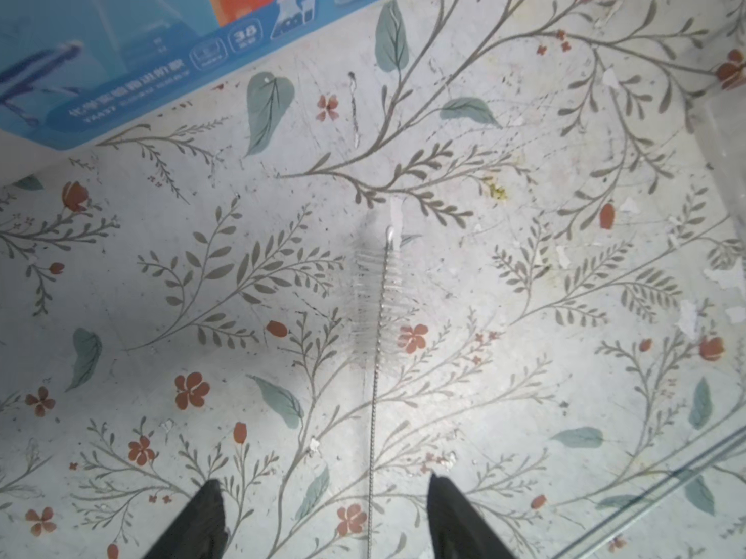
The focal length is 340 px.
How far laterally do the gripper fingers have to travel to be aligned with the rod at (674, 475) in cm? Use signs: + is right.
Answer:
17.5
Estimate the straight-line distance from the gripper tips to the brush at (381, 293). [cm]
Answer:
8.6
Approach-axis distance from fingertips to the rod at (674, 475), please. [cm]
Answer:
5.1
